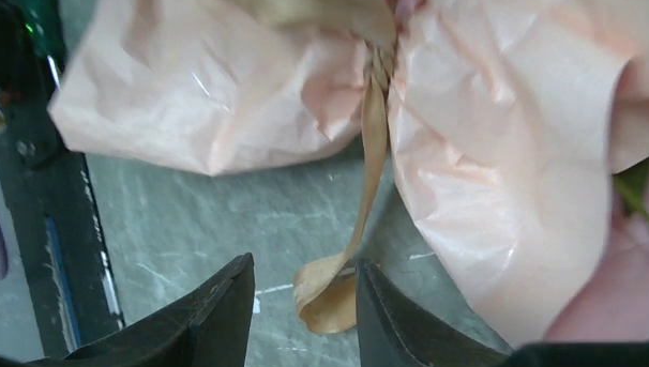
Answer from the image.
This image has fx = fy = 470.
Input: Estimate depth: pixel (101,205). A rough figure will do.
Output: Approximately 35 centimetres.
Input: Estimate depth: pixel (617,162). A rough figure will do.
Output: Approximately 16 centimetres.
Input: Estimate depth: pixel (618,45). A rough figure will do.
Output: Approximately 13 centimetres.
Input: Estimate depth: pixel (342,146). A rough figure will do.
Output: Approximately 20 centimetres.
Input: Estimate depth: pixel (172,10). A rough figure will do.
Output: Approximately 24 centimetres.
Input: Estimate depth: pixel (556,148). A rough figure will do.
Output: Approximately 14 centimetres.
